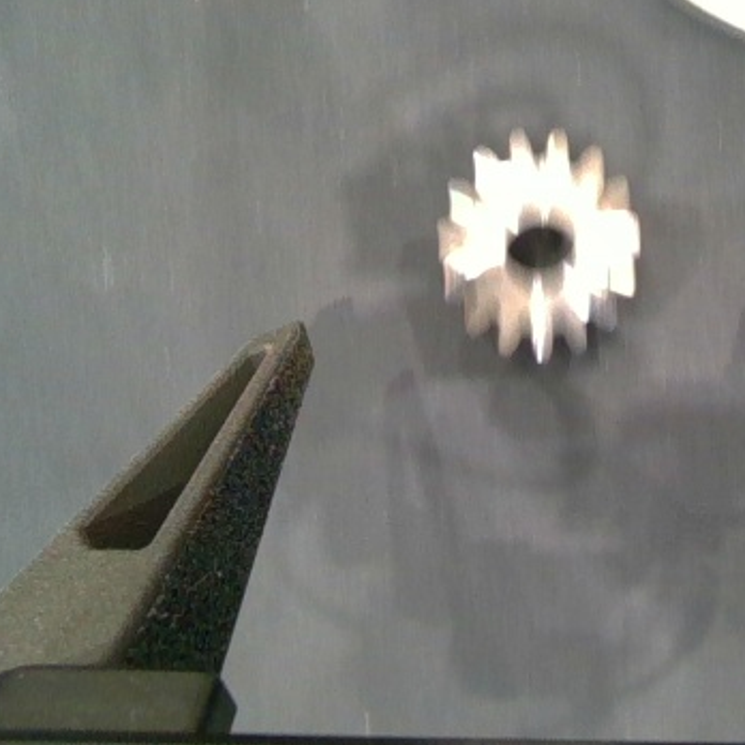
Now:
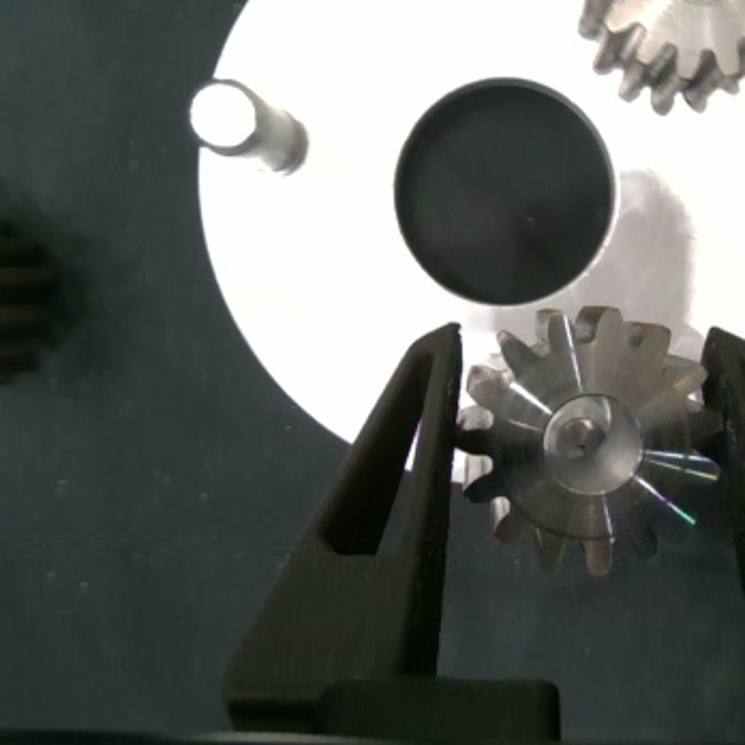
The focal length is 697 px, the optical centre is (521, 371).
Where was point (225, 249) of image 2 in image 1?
out of view
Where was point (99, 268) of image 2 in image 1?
out of view
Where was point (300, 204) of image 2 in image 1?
out of view
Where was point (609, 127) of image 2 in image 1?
out of view
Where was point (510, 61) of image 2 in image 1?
out of view
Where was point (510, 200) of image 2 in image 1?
out of view
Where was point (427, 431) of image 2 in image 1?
on the gripper
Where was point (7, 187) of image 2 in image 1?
out of view
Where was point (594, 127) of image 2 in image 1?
out of view
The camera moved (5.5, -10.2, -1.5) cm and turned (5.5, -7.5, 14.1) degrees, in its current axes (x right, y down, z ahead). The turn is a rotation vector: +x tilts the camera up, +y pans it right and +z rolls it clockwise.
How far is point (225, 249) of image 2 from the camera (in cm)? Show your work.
Match in image 1: out of view, so can't triangulate
Depth by eye ≈ 15.6 cm
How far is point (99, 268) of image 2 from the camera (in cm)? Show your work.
Match in image 1: out of view, so can't triangulate
Depth by eye ≈ 16.4 cm
